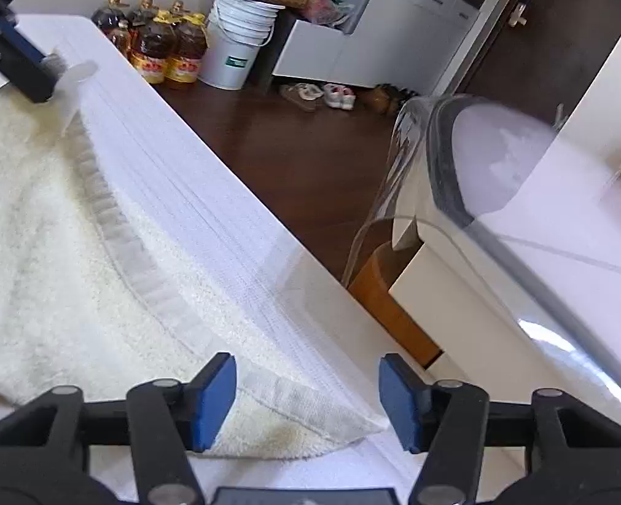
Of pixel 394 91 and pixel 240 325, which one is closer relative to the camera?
pixel 240 325

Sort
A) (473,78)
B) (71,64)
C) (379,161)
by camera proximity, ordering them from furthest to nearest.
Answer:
(473,78)
(379,161)
(71,64)

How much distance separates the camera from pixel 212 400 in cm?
10.3

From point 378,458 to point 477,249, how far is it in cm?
11.1

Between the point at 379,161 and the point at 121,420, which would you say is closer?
the point at 121,420

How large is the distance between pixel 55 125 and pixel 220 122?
1.68 m

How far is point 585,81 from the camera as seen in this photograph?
252.4cm

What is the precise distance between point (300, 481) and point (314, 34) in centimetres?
221.7

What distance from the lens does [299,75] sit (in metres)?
2.22

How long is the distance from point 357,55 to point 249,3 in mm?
808

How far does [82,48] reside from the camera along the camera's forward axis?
384 mm

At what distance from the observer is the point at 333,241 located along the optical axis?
1525 millimetres

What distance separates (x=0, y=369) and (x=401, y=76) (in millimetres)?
2999

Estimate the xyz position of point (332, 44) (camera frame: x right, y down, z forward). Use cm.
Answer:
(11.6, -107.4, 219.2)

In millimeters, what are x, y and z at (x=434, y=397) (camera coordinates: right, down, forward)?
(29, 33, 99)

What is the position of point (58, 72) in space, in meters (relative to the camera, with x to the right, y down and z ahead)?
(-0.116, -0.084, 0.176)

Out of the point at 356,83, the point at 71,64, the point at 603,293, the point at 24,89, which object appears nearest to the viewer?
the point at 24,89

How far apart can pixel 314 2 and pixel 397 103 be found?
3.222ft

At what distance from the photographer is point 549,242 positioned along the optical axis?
0.786ft

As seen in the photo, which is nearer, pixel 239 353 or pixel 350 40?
pixel 239 353

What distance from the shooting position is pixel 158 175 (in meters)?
0.28

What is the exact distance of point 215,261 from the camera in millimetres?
250

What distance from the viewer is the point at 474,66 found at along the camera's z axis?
119.34 inches
